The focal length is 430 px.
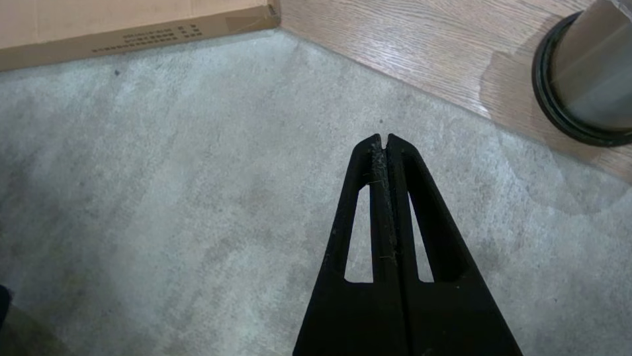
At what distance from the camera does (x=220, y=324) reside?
70.0cm

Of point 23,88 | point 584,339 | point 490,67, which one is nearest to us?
point 584,339

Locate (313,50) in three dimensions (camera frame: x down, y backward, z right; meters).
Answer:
(-0.221, -0.751, -0.004)

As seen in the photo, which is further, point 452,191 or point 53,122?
point 53,122

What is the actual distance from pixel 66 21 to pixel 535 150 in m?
0.789

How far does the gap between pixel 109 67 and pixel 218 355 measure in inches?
20.72

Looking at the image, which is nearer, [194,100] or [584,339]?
[584,339]

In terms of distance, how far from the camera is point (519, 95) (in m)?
0.701

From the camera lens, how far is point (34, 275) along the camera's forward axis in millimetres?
751

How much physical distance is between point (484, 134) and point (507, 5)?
9.45 inches

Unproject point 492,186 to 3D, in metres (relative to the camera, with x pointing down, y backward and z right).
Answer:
(0.015, -0.680, 0.286)

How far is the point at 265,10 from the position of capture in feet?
2.296

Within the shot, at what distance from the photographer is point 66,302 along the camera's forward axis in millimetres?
737

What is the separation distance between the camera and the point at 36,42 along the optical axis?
28.36 inches

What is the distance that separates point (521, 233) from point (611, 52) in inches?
11.50

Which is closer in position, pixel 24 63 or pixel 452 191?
pixel 452 191

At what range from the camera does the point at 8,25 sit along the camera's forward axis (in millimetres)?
731

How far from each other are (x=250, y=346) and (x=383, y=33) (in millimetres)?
564

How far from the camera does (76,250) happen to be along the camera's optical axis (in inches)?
29.40

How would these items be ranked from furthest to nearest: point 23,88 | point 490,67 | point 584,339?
point 23,88, point 490,67, point 584,339

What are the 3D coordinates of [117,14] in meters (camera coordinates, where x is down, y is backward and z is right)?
(-0.263, -0.712, -0.318)

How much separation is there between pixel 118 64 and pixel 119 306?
414 mm

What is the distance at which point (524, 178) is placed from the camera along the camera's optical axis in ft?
2.219
